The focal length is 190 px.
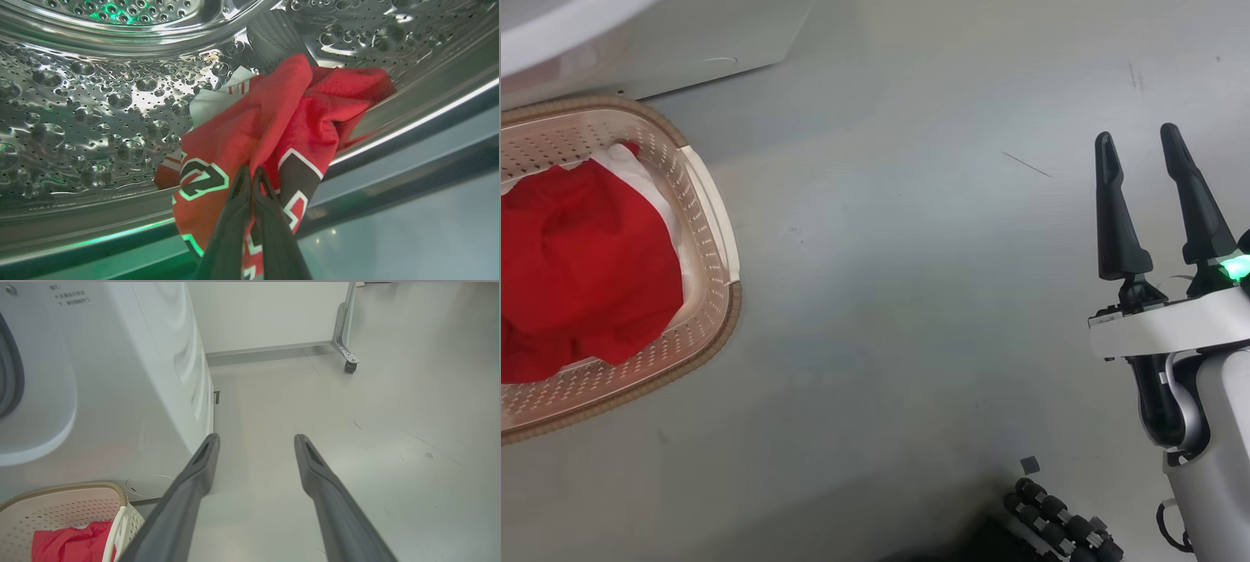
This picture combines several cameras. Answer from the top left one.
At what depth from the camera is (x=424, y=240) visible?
0.902 feet

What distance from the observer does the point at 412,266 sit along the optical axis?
266 millimetres

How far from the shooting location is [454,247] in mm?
270

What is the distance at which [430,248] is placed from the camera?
0.889 feet
